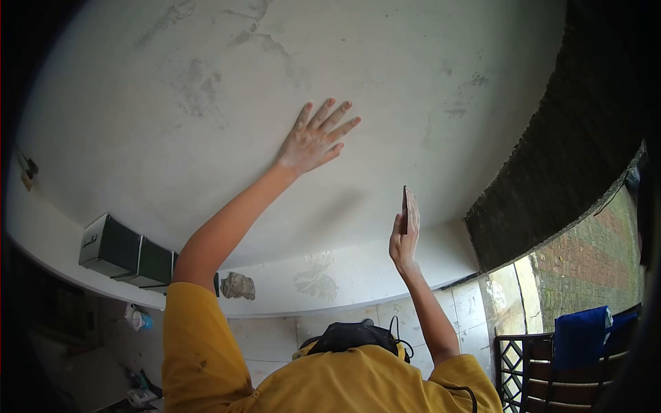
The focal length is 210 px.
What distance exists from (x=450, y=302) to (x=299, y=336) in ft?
3.732

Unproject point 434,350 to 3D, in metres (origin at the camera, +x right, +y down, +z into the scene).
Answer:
(0.226, 0.291, 0.353)

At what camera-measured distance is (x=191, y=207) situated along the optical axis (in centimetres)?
49.2

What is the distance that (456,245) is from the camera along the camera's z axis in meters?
1.040

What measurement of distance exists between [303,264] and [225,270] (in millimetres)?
458

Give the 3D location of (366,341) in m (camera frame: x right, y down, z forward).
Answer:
(0.081, 0.281, 0.415)

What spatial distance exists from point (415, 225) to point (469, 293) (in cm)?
136.4

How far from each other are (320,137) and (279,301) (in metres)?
0.838

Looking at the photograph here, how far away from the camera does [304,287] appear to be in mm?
978

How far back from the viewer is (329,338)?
43.3cm

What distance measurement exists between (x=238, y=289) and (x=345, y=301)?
0.544 metres

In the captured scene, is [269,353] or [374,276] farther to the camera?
[269,353]

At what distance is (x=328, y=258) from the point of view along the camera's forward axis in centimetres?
103.6

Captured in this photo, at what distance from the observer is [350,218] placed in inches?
31.54

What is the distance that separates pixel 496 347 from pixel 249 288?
188.7cm

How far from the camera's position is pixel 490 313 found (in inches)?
47.35

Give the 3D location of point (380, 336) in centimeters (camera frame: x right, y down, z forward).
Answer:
(11.5, 27.5, 42.5)

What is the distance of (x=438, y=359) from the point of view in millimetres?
341

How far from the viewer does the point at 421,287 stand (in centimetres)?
41.5
